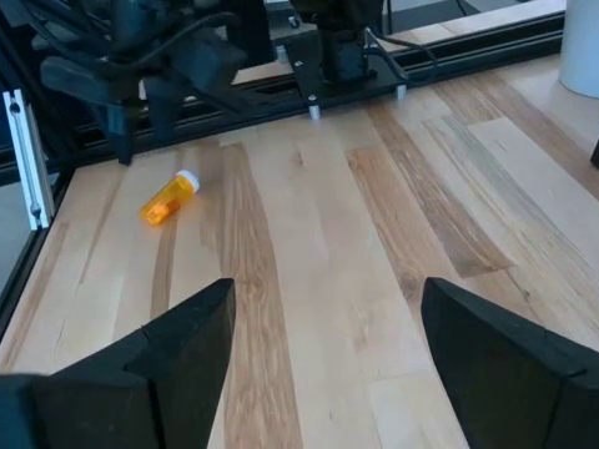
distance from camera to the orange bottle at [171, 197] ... 16 inches
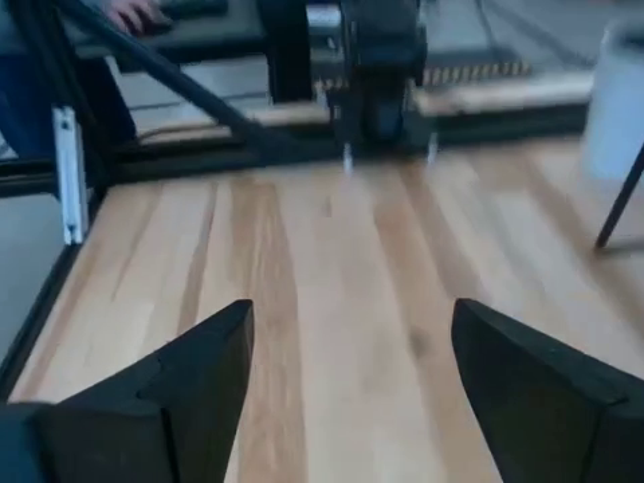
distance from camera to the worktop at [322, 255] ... 17 inches
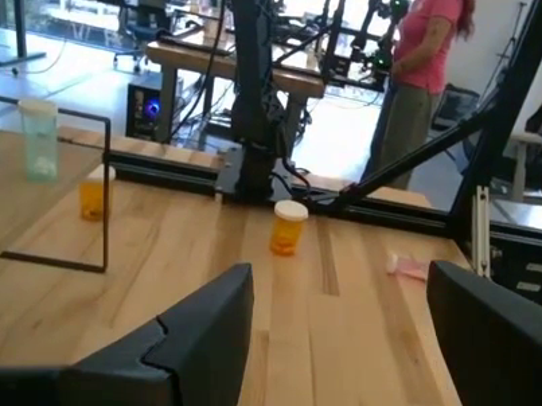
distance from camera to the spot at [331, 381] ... 17 inches
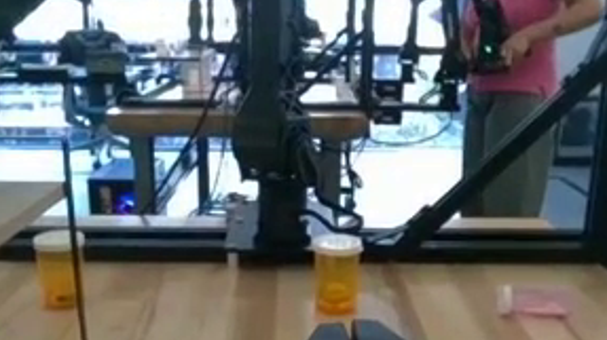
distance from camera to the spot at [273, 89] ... 28 inches
